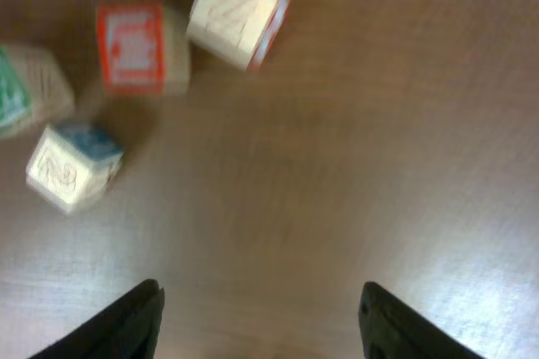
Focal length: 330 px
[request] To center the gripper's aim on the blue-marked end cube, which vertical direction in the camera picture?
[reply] up
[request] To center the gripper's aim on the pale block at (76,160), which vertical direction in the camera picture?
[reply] up
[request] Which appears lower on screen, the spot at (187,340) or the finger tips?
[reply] the spot at (187,340)
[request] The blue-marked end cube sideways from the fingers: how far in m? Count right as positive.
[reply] -0.092
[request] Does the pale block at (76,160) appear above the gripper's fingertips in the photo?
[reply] yes
